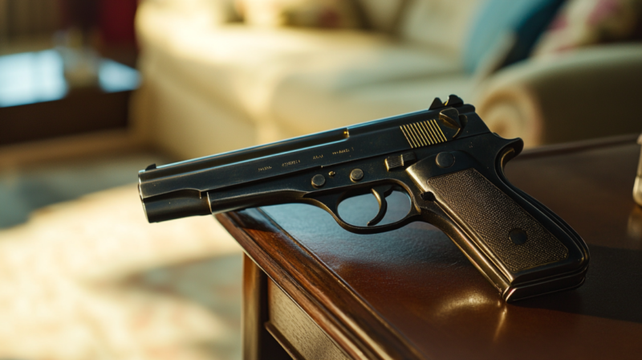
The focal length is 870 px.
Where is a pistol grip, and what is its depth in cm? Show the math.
Position in the image: (502, 228)
Edge pixels: (420, 161), (576, 286)
Size in the image = √((576 − 420)² + (286 − 161)²) = 200 px
Real size ≈ 9.4 cm
Distance from the camera = focal length × real size / size in the image = 870 × 9.4 / 200 = 40.9 cm
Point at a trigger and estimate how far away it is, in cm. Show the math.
Position in the image: (382, 202)
Edge pixels: (374, 225), (384, 186)
Size in the image = √((384 − 374)² + (225 − 186)²) = 40 px
Real size ≈ 2.0 cm
Distance from the camera = focal length × real size / size in the image = 870 × 2.0 / 40 = 43.5 cm
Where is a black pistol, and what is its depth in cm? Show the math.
Position in the image: (388, 165)
Edge pixels: (141, 172), (581, 239)
Size in the image = √((581 − 141)² + (239 − 172)²) = 445 px
Real size ≈ 22.2 cm
Distance from the camera = focal length × real size / size in the image = 870 × 22.2 / 445 = 43.4 cm
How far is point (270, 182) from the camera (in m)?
0.432
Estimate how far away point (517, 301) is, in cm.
39.3
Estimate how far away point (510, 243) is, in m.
0.403
